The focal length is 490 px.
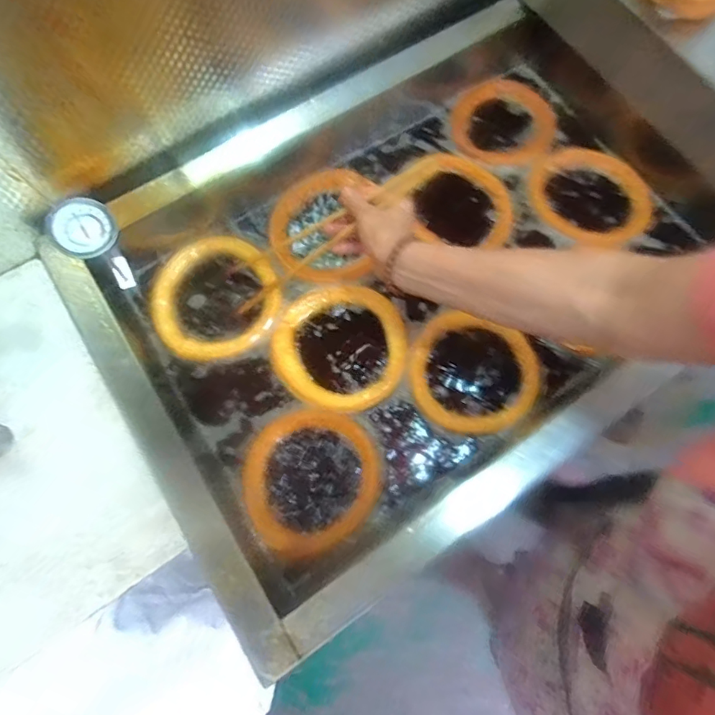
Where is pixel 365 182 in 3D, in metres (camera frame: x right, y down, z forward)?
(0.015, -0.271, 0.741)

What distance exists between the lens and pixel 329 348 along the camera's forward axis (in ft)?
2.22

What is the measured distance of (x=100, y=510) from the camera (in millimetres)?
599

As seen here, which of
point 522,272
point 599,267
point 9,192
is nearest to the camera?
point 599,267

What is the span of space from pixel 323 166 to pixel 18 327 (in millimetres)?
463

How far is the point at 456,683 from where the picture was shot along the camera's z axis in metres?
1.25

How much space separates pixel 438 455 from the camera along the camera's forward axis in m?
0.63

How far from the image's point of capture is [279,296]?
0.69 m

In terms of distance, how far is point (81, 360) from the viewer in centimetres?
64.5

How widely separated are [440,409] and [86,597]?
444 millimetres

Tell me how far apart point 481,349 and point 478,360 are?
17 millimetres

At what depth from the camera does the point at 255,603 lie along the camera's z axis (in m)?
0.52

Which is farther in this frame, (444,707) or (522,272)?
(444,707)

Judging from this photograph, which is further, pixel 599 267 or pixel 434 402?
pixel 434 402

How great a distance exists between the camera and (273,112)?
70.4 cm

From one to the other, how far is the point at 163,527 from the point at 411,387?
0.34m

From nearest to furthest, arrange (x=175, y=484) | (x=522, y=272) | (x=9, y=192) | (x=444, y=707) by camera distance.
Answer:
(x=522, y=272)
(x=175, y=484)
(x=9, y=192)
(x=444, y=707)

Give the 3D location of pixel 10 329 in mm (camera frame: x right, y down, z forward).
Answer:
(-436, -39, 662)

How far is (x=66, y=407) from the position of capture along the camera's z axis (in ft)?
2.06

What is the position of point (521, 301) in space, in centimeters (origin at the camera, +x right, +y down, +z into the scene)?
(14.2, -4.9, 41.1)

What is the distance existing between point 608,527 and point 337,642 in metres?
0.93

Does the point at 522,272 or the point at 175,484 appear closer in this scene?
the point at 522,272

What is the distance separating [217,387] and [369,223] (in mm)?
307
